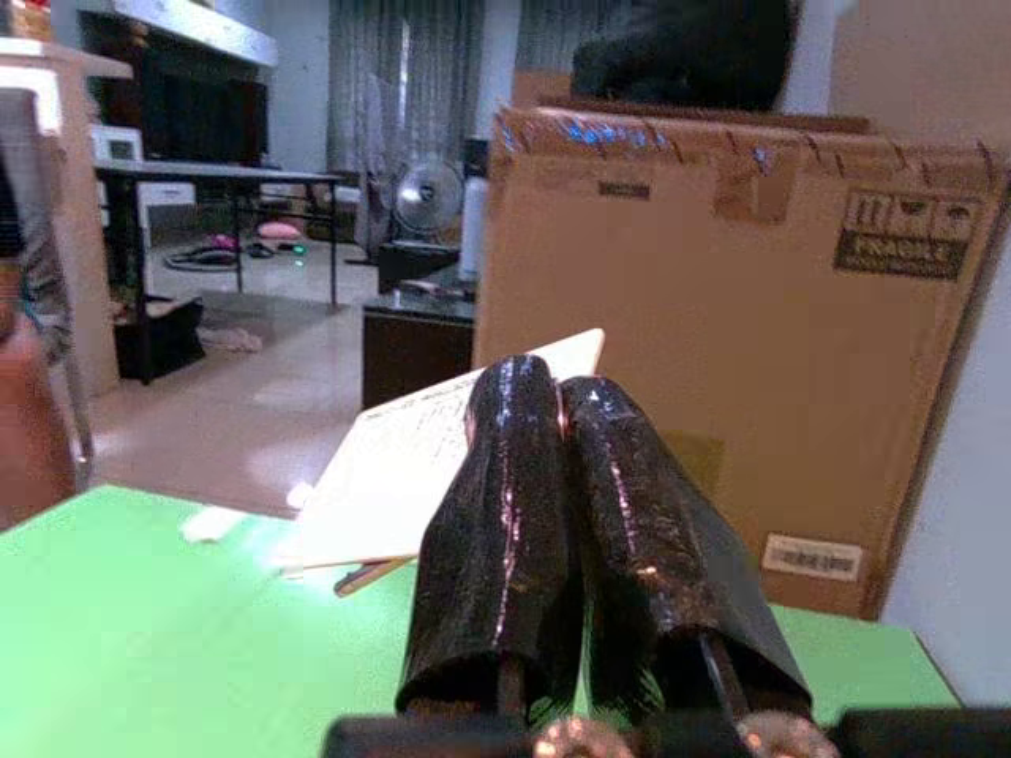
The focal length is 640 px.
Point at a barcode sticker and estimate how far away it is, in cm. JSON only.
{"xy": [811, 558], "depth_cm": 47.2}
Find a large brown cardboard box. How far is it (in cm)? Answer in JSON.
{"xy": [710, 333], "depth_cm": 44.1}
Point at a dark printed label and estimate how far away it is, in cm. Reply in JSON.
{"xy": [902, 236], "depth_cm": 40.5}
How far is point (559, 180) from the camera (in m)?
0.430
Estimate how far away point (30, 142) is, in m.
1.170
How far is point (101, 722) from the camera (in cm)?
30.5
